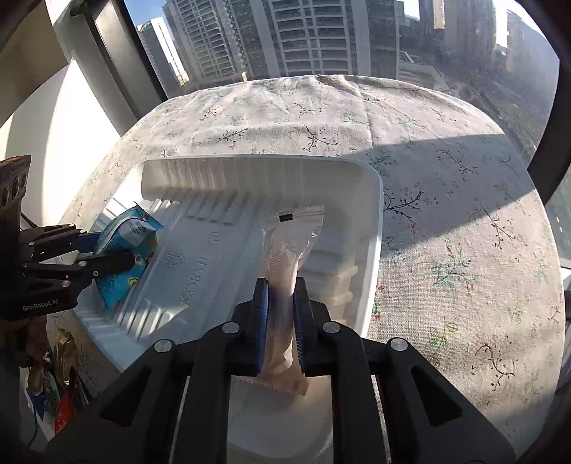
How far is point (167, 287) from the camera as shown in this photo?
159mm

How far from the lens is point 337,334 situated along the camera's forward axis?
7.3 centimetres

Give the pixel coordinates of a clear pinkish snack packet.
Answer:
(286, 256)

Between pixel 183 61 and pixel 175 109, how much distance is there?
0.180 meters

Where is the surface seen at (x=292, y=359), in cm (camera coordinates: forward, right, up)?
(10.6, 0.8, -7.2)

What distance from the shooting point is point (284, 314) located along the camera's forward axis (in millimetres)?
112

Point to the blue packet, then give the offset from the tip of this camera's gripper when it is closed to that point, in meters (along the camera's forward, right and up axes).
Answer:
[125,246], offset (0.022, -0.128, 0.023)

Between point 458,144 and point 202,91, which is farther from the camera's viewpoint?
point 202,91

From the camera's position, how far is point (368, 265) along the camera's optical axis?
107mm

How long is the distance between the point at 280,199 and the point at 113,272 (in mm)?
155

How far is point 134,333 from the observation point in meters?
0.139

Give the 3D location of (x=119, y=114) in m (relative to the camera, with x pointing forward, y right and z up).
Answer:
(0.449, -0.460, 0.332)

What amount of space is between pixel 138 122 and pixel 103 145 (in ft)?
0.443

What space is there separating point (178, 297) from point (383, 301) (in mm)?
147

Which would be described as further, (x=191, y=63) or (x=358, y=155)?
(x=191, y=63)

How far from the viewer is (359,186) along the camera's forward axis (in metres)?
0.144

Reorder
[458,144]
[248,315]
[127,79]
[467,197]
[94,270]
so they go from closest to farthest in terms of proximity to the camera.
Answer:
1. [248,315]
2. [94,270]
3. [467,197]
4. [458,144]
5. [127,79]

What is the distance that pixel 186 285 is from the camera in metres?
0.158

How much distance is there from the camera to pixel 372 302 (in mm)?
97

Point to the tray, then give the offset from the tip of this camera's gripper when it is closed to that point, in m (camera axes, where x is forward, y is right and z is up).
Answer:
(196, 256), offset (0.042, -0.068, 0.015)
